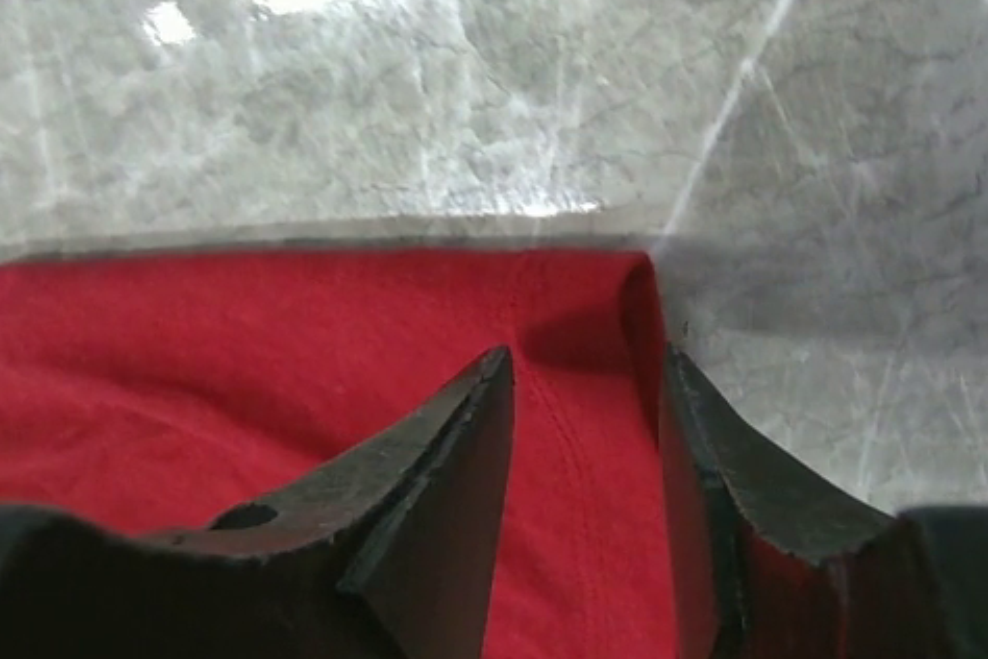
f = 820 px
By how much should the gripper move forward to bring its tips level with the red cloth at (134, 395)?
~3.1 cm
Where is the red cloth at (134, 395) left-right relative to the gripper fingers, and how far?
12.4 cm to the left
